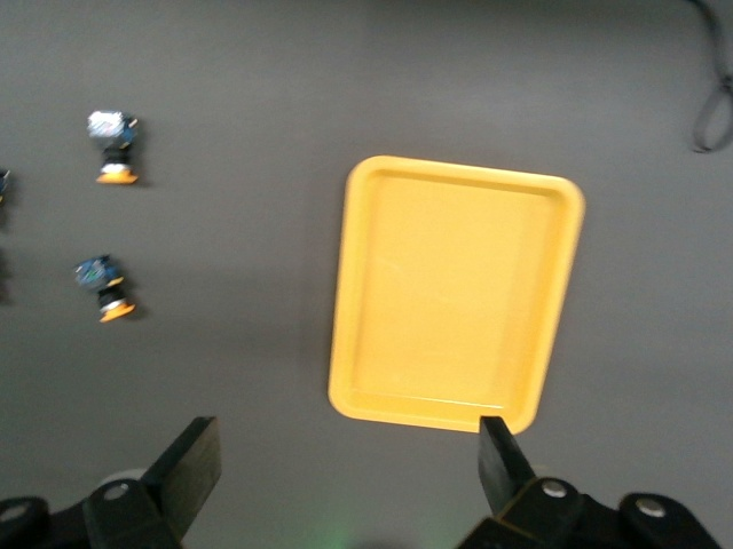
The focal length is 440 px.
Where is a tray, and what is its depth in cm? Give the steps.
Location: (456, 252)
Opposite edges: (437, 427), (469, 166)
Size in the image = √((469 − 437)² + (427 − 166)²) = 263 px
Actual size ≈ 33.2 cm
Distance from the camera = focal length × actual size ÷ size in the image = 440 × 33.2 ÷ 263 = 55.5 cm
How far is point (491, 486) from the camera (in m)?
0.132
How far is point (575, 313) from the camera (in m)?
0.556
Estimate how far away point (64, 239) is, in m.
0.563
